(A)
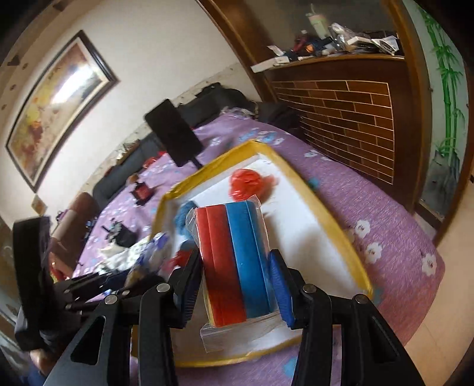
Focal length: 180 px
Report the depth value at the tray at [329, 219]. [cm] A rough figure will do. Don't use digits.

fourteen centimetres

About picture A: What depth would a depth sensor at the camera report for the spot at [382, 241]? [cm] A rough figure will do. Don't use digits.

thirteen centimetres

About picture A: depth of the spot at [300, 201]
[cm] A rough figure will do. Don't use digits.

twenty-one centimetres

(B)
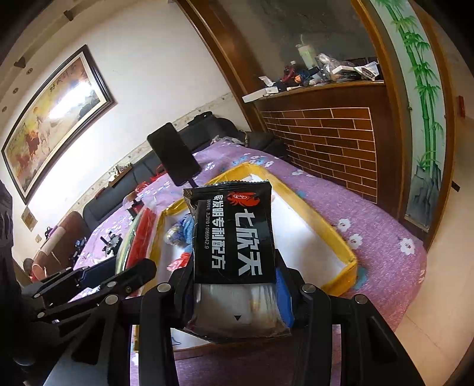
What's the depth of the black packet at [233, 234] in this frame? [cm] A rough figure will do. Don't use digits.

eleven centimetres

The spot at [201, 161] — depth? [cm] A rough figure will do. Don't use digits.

sixty-seven centimetres

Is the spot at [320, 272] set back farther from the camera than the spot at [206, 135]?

no

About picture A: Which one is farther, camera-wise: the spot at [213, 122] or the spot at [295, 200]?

the spot at [213, 122]

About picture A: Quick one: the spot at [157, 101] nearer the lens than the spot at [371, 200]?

no

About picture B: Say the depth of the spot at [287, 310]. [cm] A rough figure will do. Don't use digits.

seven centimetres

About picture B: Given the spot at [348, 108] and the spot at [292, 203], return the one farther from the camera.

the spot at [348, 108]

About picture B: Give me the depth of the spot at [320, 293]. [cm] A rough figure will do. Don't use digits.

seven centimetres

